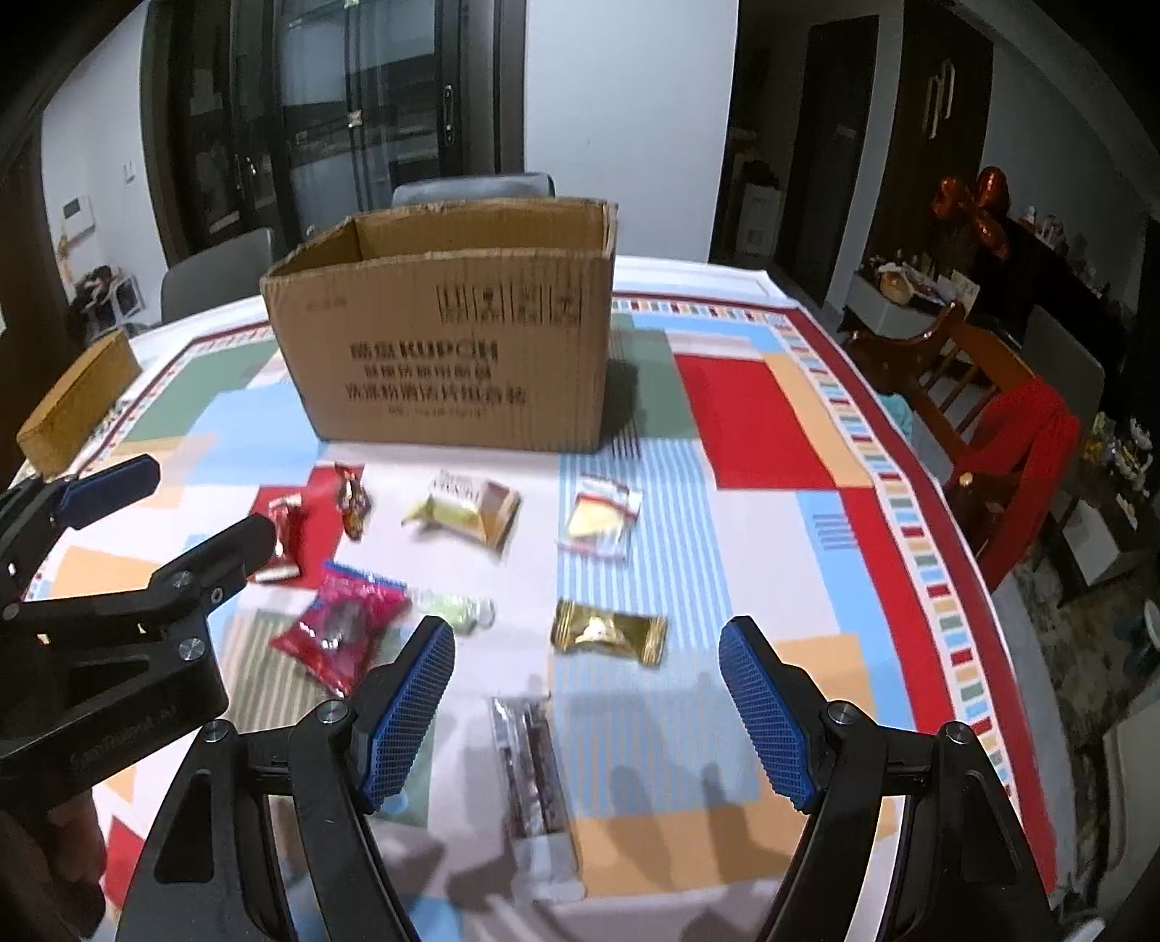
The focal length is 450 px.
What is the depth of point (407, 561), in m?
0.256
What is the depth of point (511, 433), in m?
0.307
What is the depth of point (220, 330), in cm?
51.8
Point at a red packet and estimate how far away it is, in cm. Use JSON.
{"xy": [341, 631], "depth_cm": 19.9}
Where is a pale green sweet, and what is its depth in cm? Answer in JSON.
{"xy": [454, 609], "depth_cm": 22.7}
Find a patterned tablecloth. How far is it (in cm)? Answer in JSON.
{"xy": [762, 428], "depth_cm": 35.1}
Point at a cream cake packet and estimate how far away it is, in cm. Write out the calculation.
Position in the image: (468, 511)
Edges: (454, 536), (474, 478)
Size in the image = √((474 - 454)² + (536 - 478)²) = 61 px
Physical size ≈ 3.6 cm
Depth = focal length · physical size / size in the image = 450 · 3.6 / 61 = 26.6 cm
